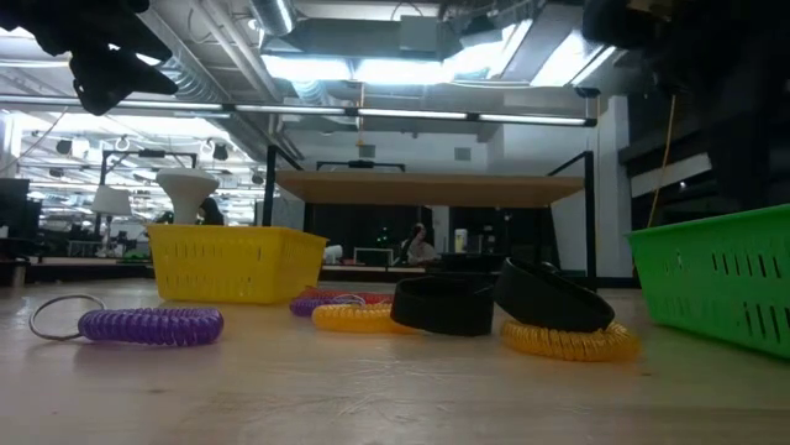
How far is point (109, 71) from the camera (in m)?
0.361
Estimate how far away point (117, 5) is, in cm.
32.6
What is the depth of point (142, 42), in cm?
32.6
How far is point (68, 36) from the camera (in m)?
0.340
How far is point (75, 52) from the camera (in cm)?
35.5
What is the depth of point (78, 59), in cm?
36.1
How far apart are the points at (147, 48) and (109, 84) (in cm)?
6.9
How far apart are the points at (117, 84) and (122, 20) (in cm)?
6.2
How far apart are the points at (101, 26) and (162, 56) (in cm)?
4.3
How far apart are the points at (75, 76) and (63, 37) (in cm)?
3.2
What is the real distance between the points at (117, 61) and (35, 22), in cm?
5.9
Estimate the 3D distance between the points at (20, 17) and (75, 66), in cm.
4.7
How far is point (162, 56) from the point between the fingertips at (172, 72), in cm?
2.2
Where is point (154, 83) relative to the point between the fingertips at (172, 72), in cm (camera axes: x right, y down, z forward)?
-2.1, 0.6, 1.0
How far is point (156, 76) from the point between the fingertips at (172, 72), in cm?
2.7
